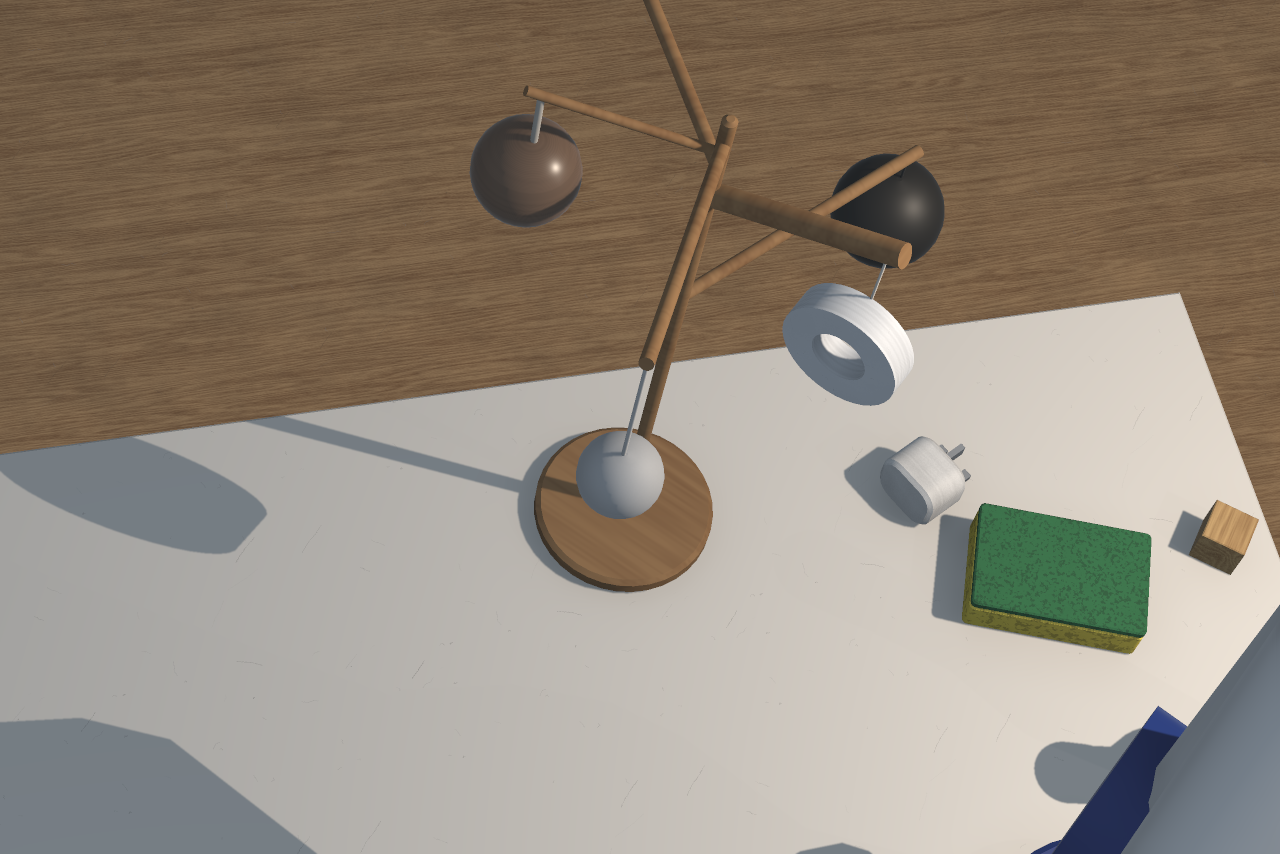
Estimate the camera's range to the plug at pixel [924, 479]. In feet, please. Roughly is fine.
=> 6
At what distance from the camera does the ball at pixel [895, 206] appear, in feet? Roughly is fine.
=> 5
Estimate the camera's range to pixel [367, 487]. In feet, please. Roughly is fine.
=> 6
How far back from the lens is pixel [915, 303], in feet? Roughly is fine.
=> 9
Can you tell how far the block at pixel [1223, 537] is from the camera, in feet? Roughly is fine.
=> 6
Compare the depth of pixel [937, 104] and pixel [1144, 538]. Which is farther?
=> pixel [937, 104]
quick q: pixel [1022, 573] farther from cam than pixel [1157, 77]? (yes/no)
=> no
